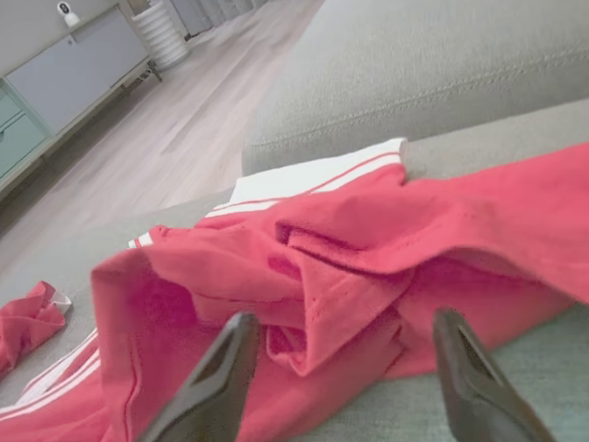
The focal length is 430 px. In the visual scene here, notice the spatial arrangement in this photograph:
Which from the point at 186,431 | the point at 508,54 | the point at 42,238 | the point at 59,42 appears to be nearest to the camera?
the point at 186,431

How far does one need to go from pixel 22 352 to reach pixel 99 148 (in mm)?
2410

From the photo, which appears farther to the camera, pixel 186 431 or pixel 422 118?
pixel 422 118

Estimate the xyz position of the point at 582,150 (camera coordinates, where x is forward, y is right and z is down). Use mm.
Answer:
(164, 113, -28)

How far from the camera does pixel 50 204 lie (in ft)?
6.944

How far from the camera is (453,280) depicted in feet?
0.489

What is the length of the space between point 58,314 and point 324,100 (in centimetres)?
35.3

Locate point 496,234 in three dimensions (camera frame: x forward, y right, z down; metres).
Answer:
(0.134, 0.065, 0.004)

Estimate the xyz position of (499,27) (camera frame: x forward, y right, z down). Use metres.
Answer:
(0.442, 0.205, -0.192)

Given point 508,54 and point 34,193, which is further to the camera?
point 34,193

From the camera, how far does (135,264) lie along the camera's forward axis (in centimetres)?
15.7

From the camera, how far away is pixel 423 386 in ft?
0.476

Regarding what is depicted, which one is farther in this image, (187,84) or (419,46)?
(187,84)

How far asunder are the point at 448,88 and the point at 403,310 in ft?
1.157

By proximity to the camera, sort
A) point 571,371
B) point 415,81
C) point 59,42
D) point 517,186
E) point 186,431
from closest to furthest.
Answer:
point 186,431 < point 571,371 < point 517,186 < point 415,81 < point 59,42

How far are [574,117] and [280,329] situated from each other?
21.3 centimetres

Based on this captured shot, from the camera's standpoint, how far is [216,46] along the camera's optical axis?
3.248 meters

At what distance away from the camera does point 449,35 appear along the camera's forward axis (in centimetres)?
47.5

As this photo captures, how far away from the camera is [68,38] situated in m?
2.581

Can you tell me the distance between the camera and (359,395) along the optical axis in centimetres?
15.5

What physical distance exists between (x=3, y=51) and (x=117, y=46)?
59.7 centimetres

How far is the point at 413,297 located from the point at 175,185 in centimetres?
150.1

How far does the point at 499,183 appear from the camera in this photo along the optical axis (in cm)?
17.6
